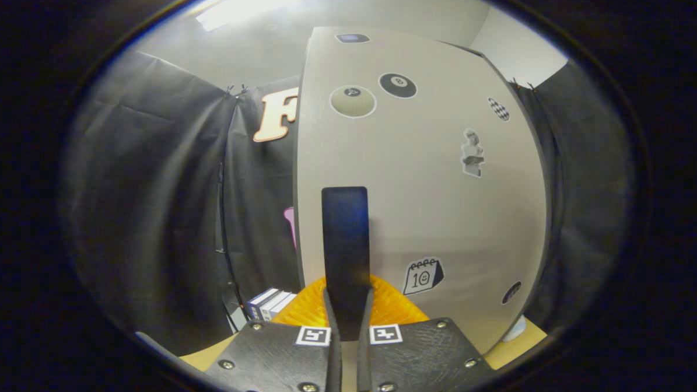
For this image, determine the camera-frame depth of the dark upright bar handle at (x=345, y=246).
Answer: Depth: 4.4 inches.
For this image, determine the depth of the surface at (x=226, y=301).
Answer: Depth: 17.7 inches.
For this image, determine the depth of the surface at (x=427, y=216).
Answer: Depth: 6.3 inches.
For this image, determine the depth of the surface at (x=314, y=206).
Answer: Depth: 6.0 inches.
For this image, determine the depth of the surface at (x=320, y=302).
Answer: Depth: 3.8 inches.
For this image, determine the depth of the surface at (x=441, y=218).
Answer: Depth: 6.4 inches.
